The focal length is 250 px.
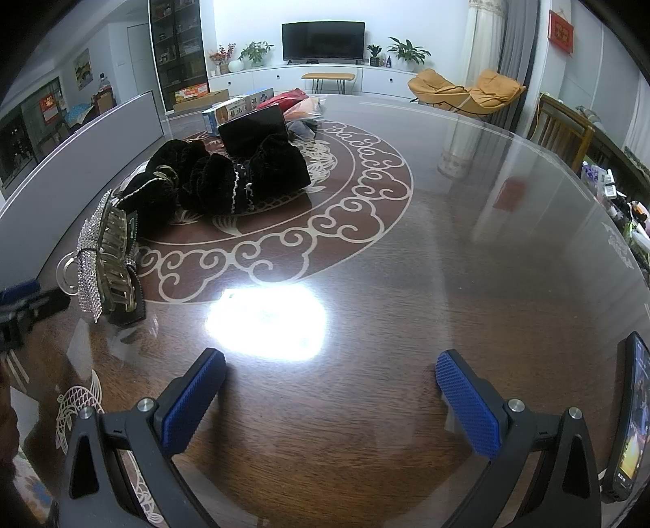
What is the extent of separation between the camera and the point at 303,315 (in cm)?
14.1

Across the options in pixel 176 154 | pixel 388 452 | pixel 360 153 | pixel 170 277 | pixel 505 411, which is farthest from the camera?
pixel 360 153

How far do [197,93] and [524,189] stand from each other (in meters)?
3.466

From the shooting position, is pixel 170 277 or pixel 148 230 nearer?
pixel 170 277

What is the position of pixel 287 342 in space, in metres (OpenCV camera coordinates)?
(-0.022, 0.035, 0.131)

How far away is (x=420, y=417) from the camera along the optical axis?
105 millimetres

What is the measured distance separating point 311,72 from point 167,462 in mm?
2996

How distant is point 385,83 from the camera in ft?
6.687

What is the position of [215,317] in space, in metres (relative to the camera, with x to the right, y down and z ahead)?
(-0.068, 0.024, 0.139)

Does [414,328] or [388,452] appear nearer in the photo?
[388,452]

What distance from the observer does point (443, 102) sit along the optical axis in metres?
1.391

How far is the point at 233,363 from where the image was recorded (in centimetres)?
12.3

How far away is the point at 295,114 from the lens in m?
0.282

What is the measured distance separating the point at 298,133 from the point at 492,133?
425 mm

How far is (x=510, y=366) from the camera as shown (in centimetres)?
11.6

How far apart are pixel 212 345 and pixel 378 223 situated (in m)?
0.144

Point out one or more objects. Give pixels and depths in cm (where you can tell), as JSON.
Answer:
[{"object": "scrunchies", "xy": [227, 175], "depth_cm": 17.7}, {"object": "phone", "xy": [634, 414]}]

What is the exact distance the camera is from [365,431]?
0.102 m
